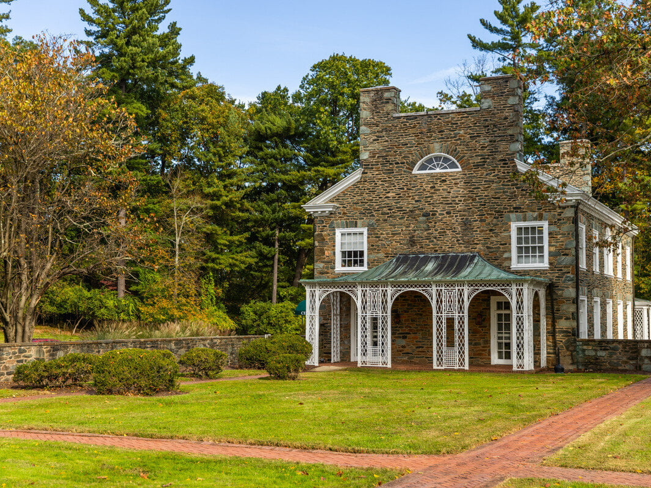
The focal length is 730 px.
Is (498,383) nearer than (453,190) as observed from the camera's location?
Yes

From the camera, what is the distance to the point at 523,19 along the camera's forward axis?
4000cm

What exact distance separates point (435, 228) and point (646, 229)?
658 cm

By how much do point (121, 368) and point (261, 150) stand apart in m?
25.6

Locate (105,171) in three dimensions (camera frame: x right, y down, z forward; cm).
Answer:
(-628, -208, 2089)

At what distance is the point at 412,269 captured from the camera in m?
23.1

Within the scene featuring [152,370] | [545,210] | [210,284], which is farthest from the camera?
[210,284]

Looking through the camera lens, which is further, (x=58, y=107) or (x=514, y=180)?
(x=514, y=180)

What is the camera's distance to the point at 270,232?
127 feet

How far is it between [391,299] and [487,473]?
47.4 feet

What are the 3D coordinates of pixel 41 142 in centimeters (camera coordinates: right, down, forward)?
(-743, -265, 1910)

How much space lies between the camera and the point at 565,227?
22.6 m

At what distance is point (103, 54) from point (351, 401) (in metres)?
28.8

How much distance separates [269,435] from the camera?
1009cm

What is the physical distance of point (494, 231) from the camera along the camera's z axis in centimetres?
2341

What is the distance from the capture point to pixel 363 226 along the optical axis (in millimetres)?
24949

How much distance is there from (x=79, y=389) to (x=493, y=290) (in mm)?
12685

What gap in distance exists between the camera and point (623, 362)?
2152cm

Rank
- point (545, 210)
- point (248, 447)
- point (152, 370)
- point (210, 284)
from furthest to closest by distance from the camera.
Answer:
point (210, 284) → point (545, 210) → point (152, 370) → point (248, 447)

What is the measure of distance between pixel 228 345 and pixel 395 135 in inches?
357

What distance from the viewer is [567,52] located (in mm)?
16531

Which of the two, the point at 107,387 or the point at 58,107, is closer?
the point at 107,387

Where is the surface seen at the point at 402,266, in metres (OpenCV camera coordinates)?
(2.50, 0.74, 23.57)
